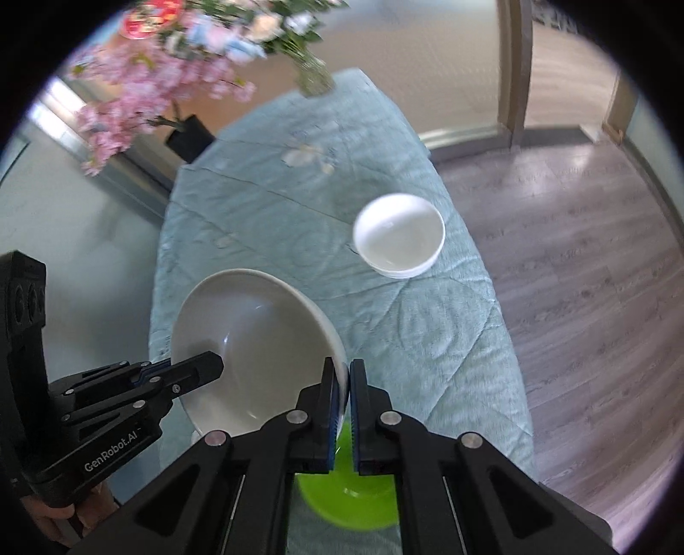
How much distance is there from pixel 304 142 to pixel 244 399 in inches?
19.04

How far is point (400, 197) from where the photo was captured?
29.1 cm

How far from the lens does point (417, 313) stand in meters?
0.30

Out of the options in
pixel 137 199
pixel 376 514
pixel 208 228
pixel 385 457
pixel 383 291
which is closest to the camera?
pixel 385 457

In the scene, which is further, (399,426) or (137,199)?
(137,199)

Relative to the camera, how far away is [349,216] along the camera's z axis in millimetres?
367

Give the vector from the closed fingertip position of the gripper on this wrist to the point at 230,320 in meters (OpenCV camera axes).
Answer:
(-0.071, -0.020, 0.020)

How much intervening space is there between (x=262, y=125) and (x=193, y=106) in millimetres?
275

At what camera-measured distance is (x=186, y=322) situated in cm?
13.3

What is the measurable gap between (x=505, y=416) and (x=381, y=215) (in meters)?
0.27

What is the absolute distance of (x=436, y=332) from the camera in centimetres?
28.2

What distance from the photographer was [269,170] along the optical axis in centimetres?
46.0

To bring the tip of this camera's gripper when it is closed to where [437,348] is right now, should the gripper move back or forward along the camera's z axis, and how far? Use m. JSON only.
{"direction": "forward", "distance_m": 0.148}

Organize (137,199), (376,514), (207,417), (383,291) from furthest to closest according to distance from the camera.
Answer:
1. (137,199)
2. (383,291)
3. (376,514)
4. (207,417)

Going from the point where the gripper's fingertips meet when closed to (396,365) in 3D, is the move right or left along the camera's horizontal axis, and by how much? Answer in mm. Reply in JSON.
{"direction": "right", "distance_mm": 58}

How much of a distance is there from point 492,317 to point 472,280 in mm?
51

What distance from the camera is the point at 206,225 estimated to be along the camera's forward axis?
1.549 ft

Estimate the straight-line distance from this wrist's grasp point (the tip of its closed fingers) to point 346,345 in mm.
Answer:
184

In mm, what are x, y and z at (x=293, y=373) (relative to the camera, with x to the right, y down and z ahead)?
(-30, 47, 147)

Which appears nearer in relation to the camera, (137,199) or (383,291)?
(383,291)

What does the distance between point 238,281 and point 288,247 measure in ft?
0.86

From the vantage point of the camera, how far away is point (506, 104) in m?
0.69

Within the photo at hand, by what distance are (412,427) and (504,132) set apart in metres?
1.21

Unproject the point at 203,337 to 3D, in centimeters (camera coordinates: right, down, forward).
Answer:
(-8.8, 2.7, 14.4)

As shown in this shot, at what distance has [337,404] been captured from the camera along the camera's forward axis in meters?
0.09

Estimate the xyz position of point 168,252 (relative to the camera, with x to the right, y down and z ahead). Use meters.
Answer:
(-0.401, -0.094, 0.494)

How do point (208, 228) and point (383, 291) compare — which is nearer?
point (383, 291)
